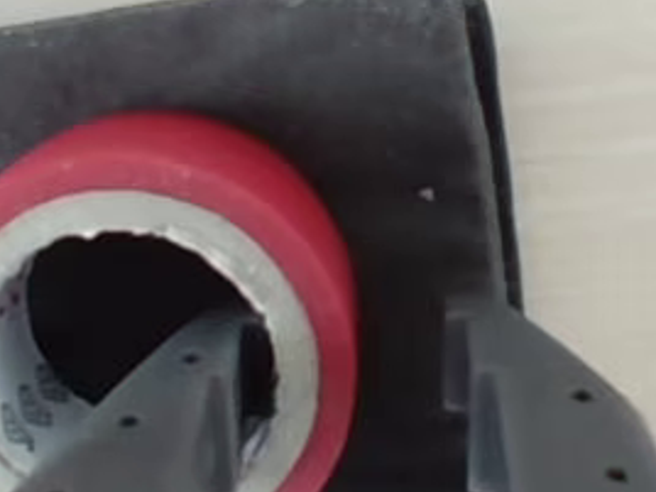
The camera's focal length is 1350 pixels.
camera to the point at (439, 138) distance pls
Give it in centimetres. 15.9
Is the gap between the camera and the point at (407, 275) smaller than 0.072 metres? No
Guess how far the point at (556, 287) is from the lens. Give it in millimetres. 175
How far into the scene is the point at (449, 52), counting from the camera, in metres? 0.156
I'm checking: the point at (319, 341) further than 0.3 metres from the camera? No
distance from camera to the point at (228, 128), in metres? 0.159
